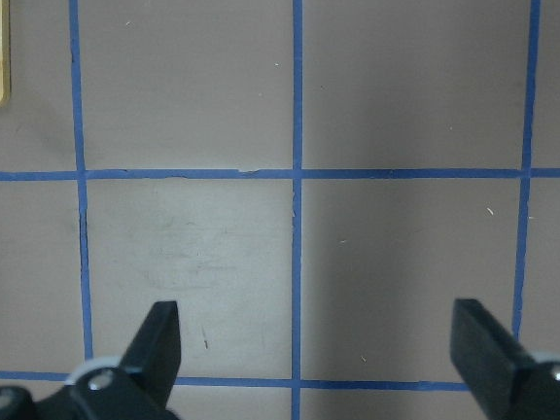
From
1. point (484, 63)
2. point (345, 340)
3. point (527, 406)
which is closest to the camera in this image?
point (527, 406)

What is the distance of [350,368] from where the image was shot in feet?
1.674

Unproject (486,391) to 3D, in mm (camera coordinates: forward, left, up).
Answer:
(120, -54, -48)

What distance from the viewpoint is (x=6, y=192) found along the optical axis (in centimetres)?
51.3

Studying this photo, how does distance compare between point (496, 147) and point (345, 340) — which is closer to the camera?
point (496, 147)

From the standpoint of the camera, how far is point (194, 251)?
0.507 meters

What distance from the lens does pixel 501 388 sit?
4.38 inches

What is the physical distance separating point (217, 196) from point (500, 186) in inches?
11.82

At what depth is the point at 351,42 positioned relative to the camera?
18.41 inches

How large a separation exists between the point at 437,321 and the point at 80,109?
1.485ft

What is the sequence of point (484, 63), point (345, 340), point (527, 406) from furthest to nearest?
point (345, 340) → point (484, 63) → point (527, 406)

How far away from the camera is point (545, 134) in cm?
46.5

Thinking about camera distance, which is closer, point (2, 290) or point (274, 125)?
point (274, 125)

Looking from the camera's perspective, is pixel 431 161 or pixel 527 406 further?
pixel 431 161

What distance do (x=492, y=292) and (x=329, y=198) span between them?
20.2cm

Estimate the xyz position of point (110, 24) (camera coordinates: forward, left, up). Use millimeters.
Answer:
(482, 181, 198)

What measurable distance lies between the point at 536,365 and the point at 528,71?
0.439 m

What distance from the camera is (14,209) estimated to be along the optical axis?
515 mm

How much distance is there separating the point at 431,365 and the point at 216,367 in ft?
0.786

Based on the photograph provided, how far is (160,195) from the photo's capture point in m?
0.502

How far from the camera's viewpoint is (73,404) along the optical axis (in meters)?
0.094

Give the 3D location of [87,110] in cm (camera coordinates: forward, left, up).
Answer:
(49.5, 21.1, 10.9)

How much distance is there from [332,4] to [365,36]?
0.156 ft
